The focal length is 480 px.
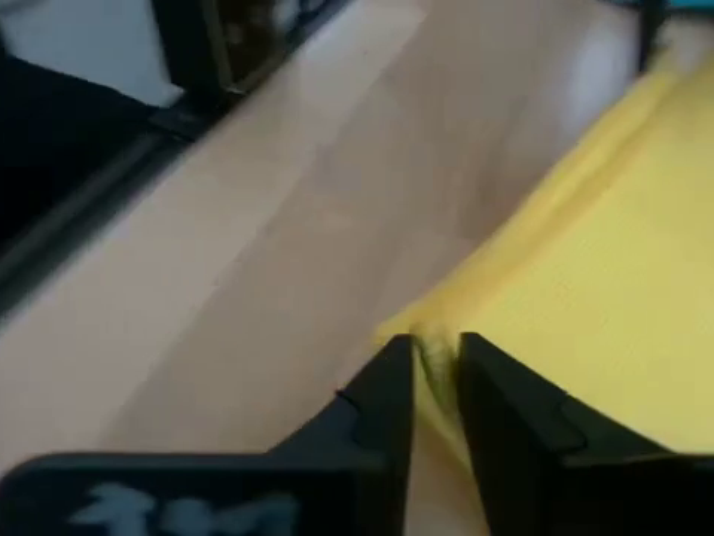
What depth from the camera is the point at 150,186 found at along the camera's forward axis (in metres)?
0.179

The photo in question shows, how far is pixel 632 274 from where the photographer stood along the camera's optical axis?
0.172 metres

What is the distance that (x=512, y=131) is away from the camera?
0.221 meters

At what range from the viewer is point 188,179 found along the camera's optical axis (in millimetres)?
183

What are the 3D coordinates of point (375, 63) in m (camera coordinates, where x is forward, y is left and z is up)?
(0.246, -0.010, 0.104)

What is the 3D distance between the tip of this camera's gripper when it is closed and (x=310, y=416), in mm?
44

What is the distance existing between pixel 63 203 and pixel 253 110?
0.083m

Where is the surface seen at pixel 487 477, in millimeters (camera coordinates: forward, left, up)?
(82, -22, -36)

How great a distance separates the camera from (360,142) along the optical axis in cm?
20.6

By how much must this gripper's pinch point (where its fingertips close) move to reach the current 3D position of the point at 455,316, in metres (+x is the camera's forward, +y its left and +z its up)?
(0.045, -0.014, 0.004)

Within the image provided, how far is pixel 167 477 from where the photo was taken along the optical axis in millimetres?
36

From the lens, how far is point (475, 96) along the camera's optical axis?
23.7 centimetres

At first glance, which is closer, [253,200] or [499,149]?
[253,200]

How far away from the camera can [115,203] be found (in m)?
0.173

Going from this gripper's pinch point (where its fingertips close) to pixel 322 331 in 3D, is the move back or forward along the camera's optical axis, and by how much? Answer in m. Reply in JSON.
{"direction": "forward", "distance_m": 0.040}

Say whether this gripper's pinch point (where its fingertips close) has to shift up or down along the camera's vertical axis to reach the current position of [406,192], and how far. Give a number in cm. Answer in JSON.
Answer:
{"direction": "up", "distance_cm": 4.8}

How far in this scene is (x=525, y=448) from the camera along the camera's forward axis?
6.5 centimetres

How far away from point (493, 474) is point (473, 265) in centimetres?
9.7

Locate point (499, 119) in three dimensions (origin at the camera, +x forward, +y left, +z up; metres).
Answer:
(0.227, -0.068, 0.071)

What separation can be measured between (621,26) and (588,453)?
343 millimetres

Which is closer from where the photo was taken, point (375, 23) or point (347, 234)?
point (347, 234)

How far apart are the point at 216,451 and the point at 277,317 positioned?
4.2 centimetres

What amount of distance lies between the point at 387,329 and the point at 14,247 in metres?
0.120

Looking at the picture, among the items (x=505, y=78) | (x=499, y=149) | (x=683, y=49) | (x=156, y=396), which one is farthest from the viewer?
(x=683, y=49)

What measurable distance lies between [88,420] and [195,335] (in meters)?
0.033

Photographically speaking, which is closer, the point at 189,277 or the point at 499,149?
the point at 189,277

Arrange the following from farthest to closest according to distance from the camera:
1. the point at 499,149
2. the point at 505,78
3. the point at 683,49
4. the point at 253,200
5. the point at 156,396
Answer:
the point at 683,49
the point at 505,78
the point at 499,149
the point at 253,200
the point at 156,396
